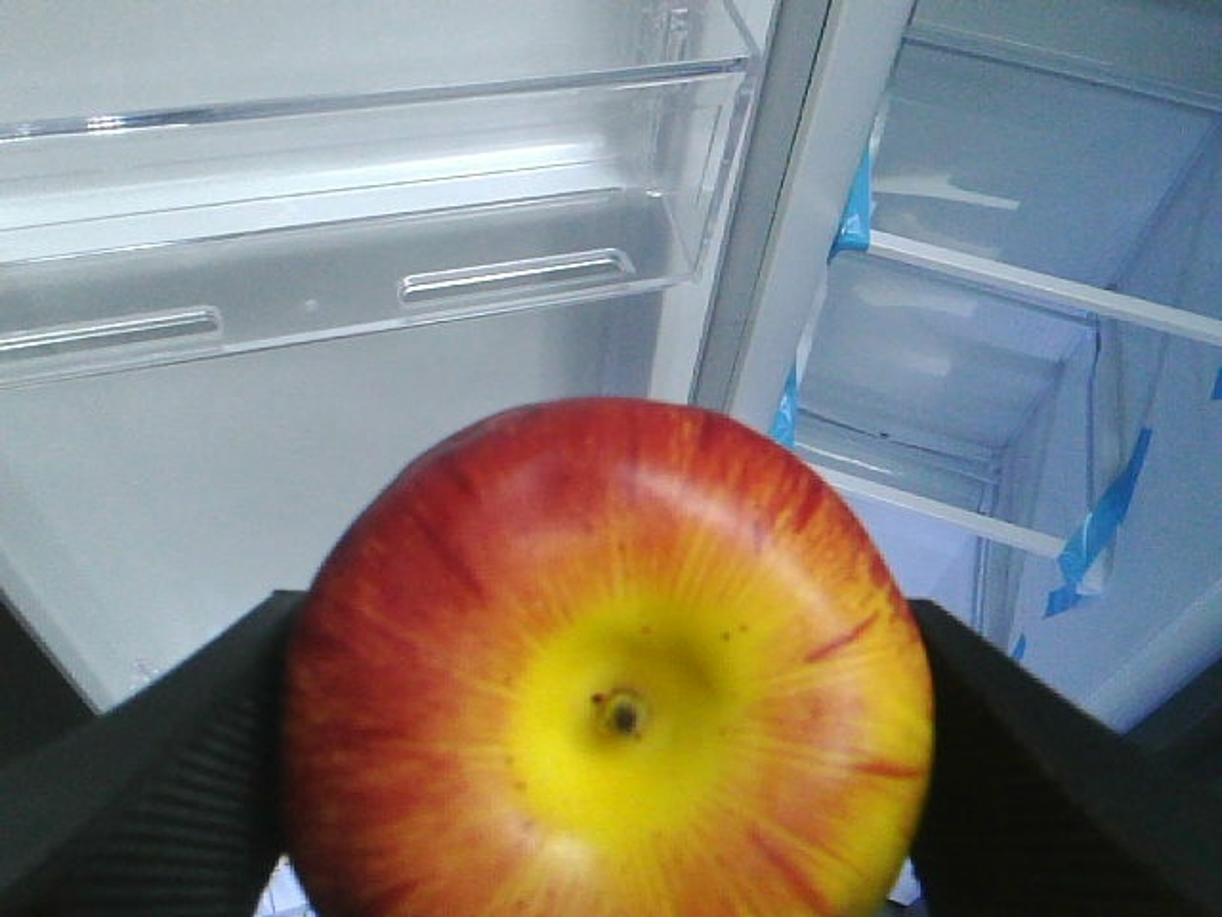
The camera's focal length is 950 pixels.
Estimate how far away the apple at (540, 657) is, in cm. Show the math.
Actual span ≈ 6.6 cm
Edges: (289, 657), (925, 657)
Span in the image = 925 - 289 = 636 px
Depth = focal length * actual span / span in the image = 950 * 6.6 / 636 = 9.9 cm
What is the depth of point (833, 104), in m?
0.40
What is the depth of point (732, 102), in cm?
31.9
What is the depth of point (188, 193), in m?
0.32
